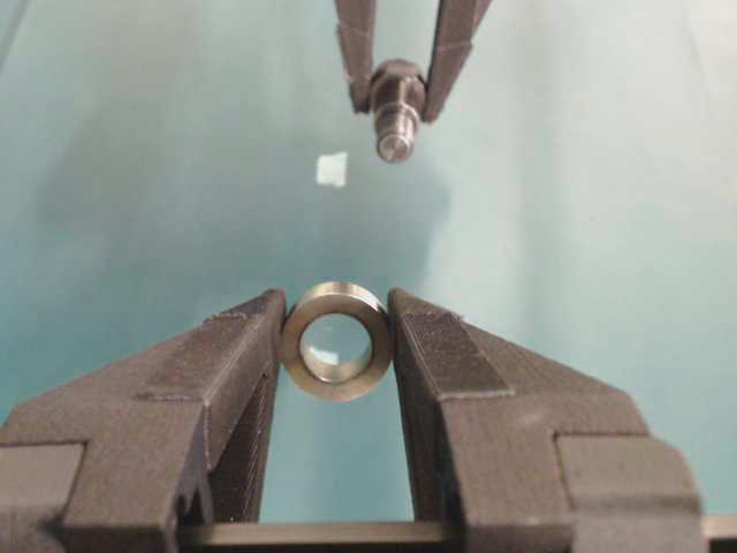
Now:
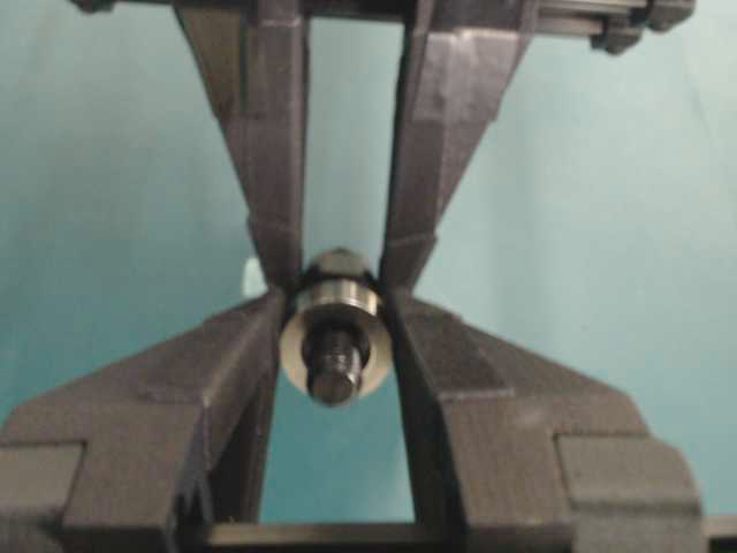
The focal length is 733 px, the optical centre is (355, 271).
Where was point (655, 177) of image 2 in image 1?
[648, 76]
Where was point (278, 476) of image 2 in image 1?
[337, 269]
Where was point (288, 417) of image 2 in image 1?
[345, 229]
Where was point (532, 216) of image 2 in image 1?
[544, 98]
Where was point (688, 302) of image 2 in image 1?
[669, 169]
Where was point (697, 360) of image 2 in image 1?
[674, 211]
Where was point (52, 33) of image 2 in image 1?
out of view
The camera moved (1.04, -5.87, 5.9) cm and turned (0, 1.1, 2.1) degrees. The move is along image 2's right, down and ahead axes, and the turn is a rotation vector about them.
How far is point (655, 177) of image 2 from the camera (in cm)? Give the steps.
Same point in image 1: (648, 76)
Lens distortion: small
Corrected for the turn = (648, 76) rotated by (0, -1.1, -2.1) degrees = (625, 67)
Shift in y = 67 - 177 = -110 px
Pixels from centre = 67 - 271 = -204 px
Depth = (focal length × move down - pixels from centre × move ahead) / shift = (733 × (-5.87) - (-204) × 5.9) / (-110) = (-4302.71 - (-1203.6)) / (-110) = -3099.11 / (-110) = 28.2 cm
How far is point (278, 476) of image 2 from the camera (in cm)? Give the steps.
Same point in image 1: (337, 269)
Lens distortion: small
Corrected for the turn = (337, 269) rotated by (0, -1.1, -2.1) degrees = (323, 270)
Shift in y = 270 - 476 = -206 px
Pixels from centre = 270 - 271 = -1 px
Depth = (focal length × move down - pixels from centre × move ahead) / shift = (733 × (-5.87) - (-1) × 5.9) / (-206) = (-4302.71 - (-5.9)) / (-206) = -4296.81 / (-206) = 20.9 cm
